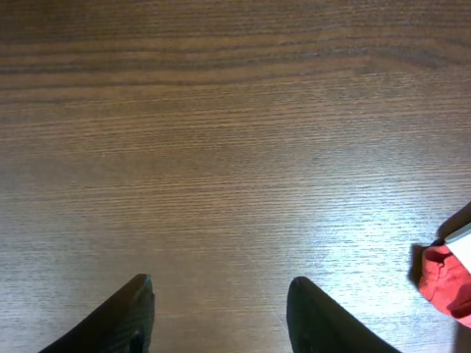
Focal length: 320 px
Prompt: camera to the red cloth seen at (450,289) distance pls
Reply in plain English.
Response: Approximately 9.1in.

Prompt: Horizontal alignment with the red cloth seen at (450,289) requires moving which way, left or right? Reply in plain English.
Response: Hmm, right.

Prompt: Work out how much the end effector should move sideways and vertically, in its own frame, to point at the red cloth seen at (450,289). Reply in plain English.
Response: Shift 6.6in right and 4.0in down.

